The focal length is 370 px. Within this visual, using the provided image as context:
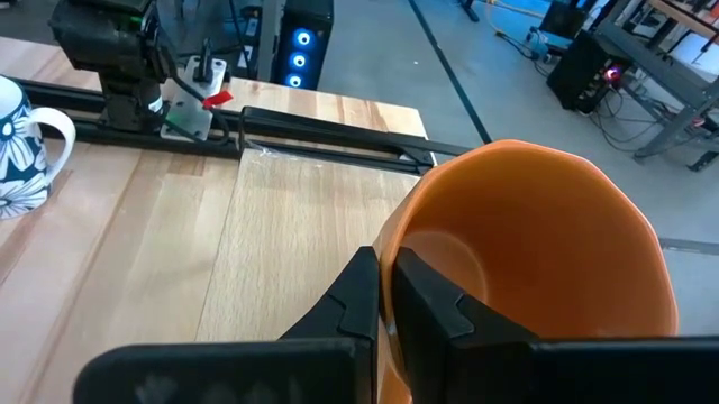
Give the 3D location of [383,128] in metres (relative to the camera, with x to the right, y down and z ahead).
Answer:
(0.041, -0.113, 0.583)

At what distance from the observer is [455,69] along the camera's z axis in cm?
299.4

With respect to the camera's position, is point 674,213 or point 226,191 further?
point 674,213

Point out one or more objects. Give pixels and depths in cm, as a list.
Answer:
- hollow (539, 247): 14.1 cm

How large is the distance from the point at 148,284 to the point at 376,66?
2.609m

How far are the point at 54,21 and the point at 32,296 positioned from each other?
0.776 feet

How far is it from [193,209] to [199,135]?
99 millimetres

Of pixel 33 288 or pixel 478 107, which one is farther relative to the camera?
pixel 478 107

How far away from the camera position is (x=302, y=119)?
51.6cm

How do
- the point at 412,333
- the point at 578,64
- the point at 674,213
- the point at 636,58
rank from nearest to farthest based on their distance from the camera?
the point at 412,333 < the point at 674,213 < the point at 636,58 < the point at 578,64

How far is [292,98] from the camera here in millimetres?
572

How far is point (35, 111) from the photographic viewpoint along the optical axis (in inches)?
11.59

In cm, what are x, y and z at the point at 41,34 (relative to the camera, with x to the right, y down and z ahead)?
(-162.1, -84.5, 185.3)

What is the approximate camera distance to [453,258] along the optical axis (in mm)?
153

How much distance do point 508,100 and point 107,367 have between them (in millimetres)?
3146

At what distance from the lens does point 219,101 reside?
1.423ft

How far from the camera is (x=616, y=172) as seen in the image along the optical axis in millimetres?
2499

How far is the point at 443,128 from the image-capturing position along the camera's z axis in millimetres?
2324
